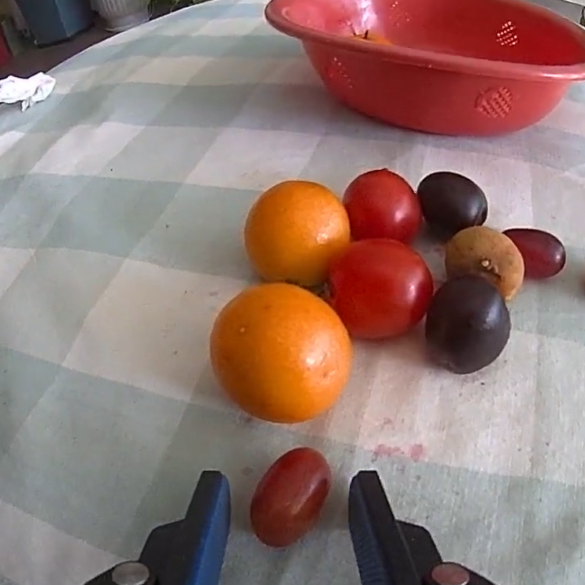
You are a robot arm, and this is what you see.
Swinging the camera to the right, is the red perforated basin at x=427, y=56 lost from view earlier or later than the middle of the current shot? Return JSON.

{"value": "later"}

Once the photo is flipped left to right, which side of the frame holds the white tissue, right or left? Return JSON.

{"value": "right"}

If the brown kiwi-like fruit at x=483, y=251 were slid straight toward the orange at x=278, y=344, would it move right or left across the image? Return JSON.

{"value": "left"}

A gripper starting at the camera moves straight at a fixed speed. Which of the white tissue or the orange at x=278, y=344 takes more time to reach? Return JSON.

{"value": "the white tissue"}

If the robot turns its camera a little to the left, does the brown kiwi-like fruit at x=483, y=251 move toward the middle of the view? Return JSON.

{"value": "no"}

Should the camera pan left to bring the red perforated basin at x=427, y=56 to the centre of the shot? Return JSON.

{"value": "no"}

